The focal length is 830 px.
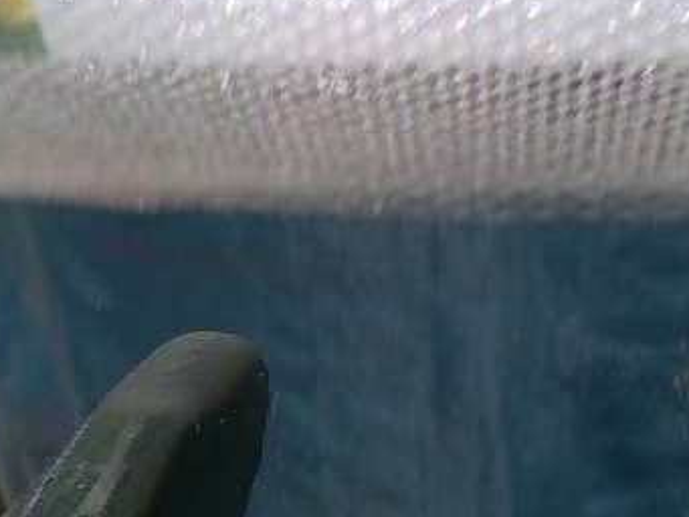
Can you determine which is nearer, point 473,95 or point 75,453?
point 75,453

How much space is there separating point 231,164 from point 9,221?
111 millimetres

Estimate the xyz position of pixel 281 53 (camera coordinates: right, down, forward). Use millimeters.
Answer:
(-21, -70, 292)

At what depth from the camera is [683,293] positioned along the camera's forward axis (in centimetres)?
32.0

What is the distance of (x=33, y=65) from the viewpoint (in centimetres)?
32.1

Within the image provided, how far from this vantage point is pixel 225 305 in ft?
1.20

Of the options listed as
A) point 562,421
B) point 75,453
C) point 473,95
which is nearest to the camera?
point 75,453

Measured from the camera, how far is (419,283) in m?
0.34

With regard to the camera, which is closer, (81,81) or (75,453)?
(75,453)

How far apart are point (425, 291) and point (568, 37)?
0.400 feet

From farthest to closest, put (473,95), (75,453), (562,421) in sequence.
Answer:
(562,421), (473,95), (75,453)

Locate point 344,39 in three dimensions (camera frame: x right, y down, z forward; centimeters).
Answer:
(0.1, -7.4, 28.2)

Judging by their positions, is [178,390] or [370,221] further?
[370,221]

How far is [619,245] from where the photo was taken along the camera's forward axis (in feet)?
1.03

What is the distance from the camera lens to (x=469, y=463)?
1.186 ft

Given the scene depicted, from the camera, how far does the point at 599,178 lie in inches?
11.70

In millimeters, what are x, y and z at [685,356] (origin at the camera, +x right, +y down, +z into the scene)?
(145, 42, 330)

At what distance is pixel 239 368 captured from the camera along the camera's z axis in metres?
0.09

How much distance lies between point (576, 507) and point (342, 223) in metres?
0.17

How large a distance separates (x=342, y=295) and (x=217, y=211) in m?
0.06

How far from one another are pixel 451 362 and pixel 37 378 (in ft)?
0.65

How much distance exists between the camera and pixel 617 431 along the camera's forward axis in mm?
345

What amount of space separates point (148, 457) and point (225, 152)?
26.0cm
